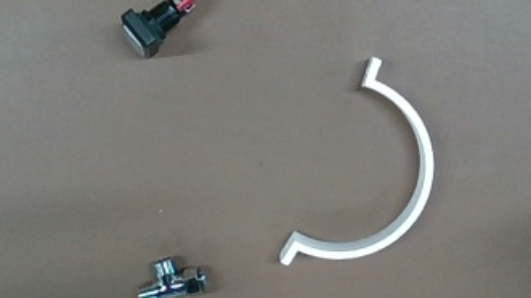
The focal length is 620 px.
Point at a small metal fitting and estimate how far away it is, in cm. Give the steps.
Position in the image: (186, 281)
Endpoints: (166, 257), (174, 297)
Size in the image = sqrt((174 - 166)^2 + (297 - 257)^2) = 41 px
Real size ≈ 3.6 cm
Depth = focal length * real size / size in the image = 620 * 3.6 / 41 = 54.4 cm
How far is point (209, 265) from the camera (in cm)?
56.2
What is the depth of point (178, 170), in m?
0.553
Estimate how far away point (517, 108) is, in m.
0.539
